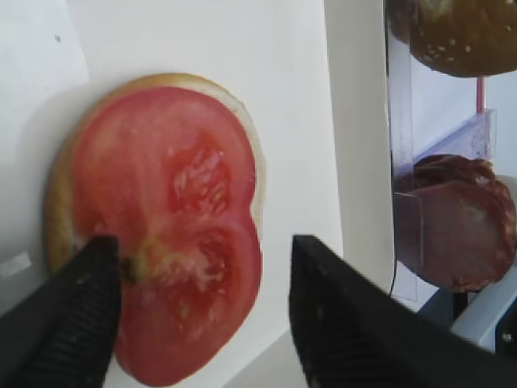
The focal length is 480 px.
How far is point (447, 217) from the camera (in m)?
0.231
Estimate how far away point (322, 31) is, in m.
0.220
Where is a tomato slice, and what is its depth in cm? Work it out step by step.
Position in the image: (167, 226)
Opposite edges: (157, 87), (177, 381)
Apparent size = √((177 − 157)² + (381 − 87)²) = 295 px
True size ≈ 8.9 cm
Distance = focal length × true size / apparent size = 480 × 8.9 / 295 = 14.5 cm
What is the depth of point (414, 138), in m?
0.296
